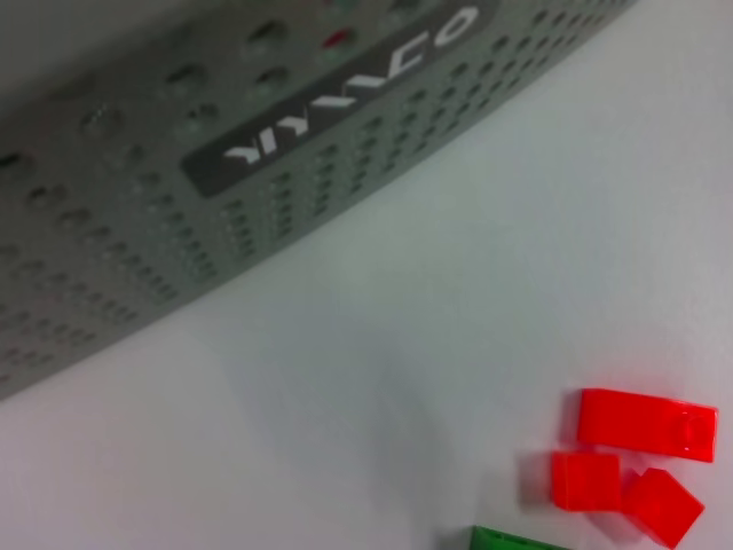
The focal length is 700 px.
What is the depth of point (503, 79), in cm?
17.0
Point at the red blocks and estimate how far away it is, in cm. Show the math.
Pixel: (641, 424)
Edge pixels: (643, 451), (651, 395)
Size in pixels = √((651 - 643)² + (451 - 395)²) = 57 px
Physical size ≈ 1.5 cm
Depth = focal length · physical size / size in pixels = 700 · 1.5 / 57 = 18.4 cm
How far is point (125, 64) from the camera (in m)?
0.07
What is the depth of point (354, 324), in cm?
20.7
